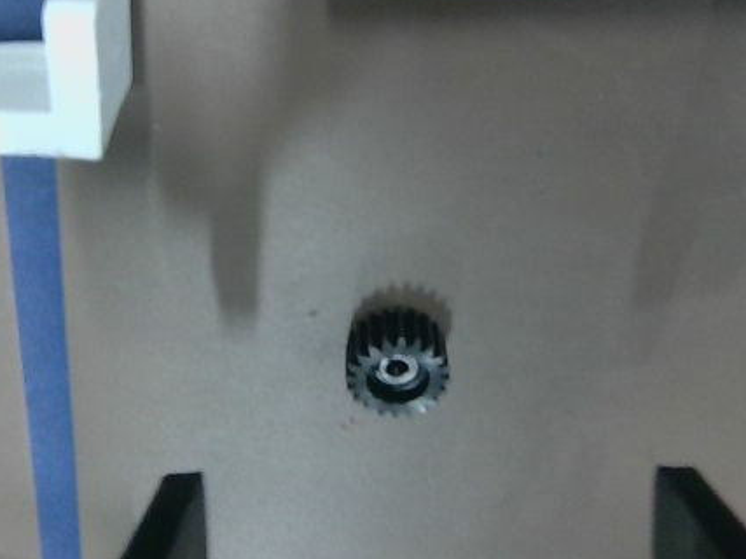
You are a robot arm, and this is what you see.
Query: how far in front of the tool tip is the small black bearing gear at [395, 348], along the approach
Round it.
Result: 1 inch from the fingertips.
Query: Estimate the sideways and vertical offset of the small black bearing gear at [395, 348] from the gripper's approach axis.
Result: It's 0.2 inches to the left and 0.9 inches up in the gripper's frame.
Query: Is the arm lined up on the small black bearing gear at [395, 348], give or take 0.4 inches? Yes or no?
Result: no
